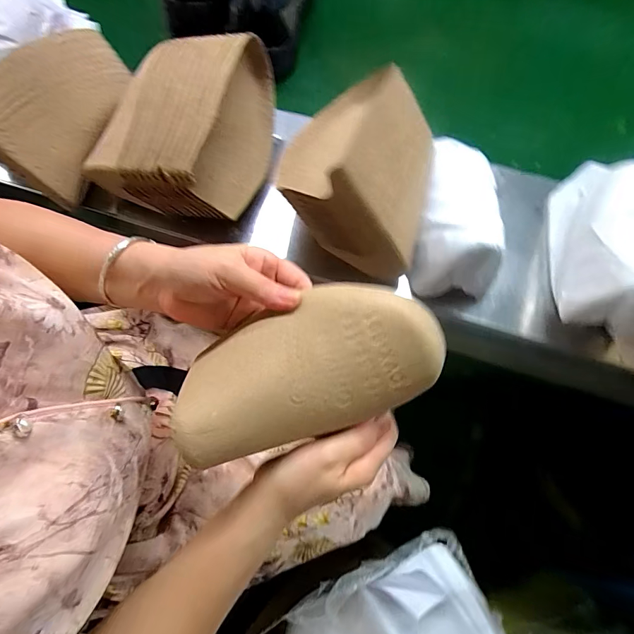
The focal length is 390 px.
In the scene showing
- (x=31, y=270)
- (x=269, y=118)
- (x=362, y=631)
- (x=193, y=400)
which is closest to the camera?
(x=193, y=400)

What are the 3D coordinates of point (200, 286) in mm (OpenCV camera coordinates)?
(-86, -22, 287)

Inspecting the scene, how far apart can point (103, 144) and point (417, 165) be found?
0.34m

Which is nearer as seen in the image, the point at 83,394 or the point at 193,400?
the point at 193,400

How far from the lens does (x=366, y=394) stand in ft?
0.90

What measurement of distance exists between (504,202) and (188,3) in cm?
54.5

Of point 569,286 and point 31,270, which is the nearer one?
point 31,270

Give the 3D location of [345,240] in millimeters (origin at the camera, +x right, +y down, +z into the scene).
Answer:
(30, -81, 412)

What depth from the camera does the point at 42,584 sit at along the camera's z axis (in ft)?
0.69

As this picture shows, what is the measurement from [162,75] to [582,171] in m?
0.52

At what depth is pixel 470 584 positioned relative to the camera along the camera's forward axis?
599 mm

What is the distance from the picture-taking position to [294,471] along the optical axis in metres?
0.28

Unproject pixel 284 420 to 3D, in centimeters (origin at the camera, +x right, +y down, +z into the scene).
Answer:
(-2.2, 7.1, 26.9)

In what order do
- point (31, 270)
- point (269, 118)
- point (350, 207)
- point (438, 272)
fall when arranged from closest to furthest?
1. point (31, 270)
2. point (350, 207)
3. point (438, 272)
4. point (269, 118)

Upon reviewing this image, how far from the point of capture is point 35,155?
43.2 centimetres

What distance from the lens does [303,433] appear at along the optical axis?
0.913ft

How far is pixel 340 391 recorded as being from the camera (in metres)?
0.27

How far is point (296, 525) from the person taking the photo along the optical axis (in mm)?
475

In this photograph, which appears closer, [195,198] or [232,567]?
[232,567]

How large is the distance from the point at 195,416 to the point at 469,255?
0.30 meters

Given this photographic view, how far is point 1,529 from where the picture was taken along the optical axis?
0.708 feet

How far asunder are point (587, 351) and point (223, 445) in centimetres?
43.0

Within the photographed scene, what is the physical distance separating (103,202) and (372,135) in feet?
1.12
